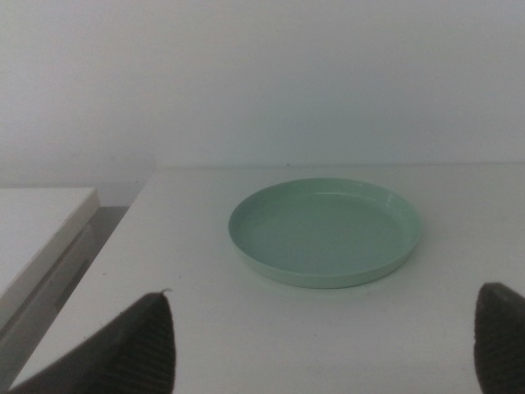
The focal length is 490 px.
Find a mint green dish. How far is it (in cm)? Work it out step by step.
Location: (324, 231)
Edge pixels: (230, 233), (420, 233)
Size in pixels = 420 - 230 = 190 px
Physical size ≈ 17.8 cm
Distance = focal length * physical size / size in pixels = 490 * 17.8 / 190 = 45.9 cm
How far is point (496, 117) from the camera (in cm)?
60.8
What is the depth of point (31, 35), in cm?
55.9
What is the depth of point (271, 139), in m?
0.621
